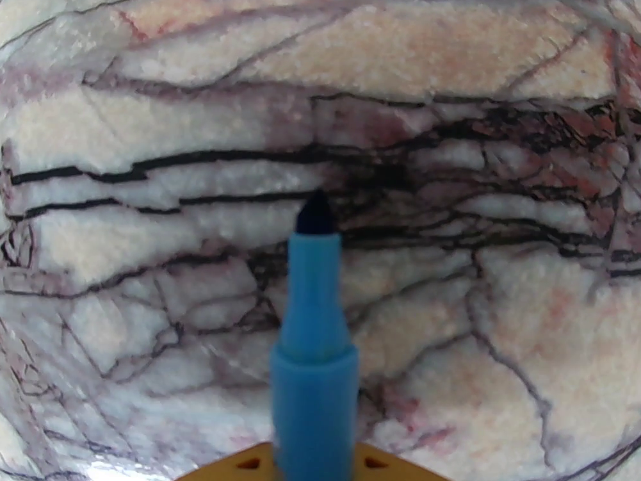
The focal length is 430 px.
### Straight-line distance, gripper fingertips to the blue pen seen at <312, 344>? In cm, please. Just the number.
4

